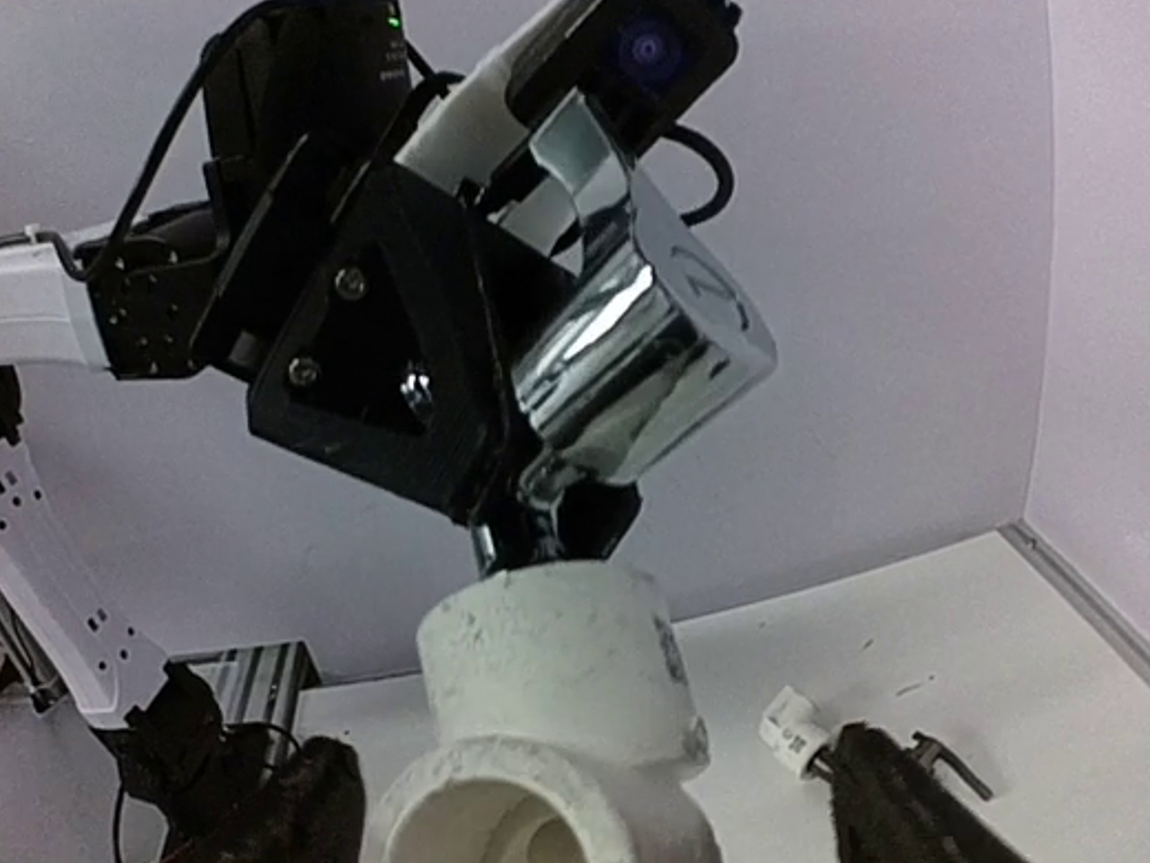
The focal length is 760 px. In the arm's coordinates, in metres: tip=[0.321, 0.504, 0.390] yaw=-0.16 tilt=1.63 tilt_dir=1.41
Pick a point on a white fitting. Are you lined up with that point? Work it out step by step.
White fitting: pixel (498, 853)
Where the gripper would land if lowered vertically: (609, 776)
Offset right in the picture ≈ -0.013 m
Offset up in the picture ≈ -0.013 m
Picture right, in the arm's axes = (cos(yaw), sin(yaw)) = (cos(-0.16), sin(-0.16)) = (0.987, -0.159)
Picture up, in the arm's axes = (-sin(yaw), cos(yaw)) = (0.159, 0.987)
Move = offset right × picture right + offset up × picture up = -0.013 × (0.987, -0.159) + (-0.013) × (0.159, 0.987) = (-0.015, -0.011) m
Target = tip + move = (0.321, 0.504) + (-0.015, -0.011) = (0.306, 0.493) m
Length of the move = √((-0.015)² + (-0.011)²) = 0.019 m
Lined up (within 0.02 m)? 0.019 < 0.02, so yes
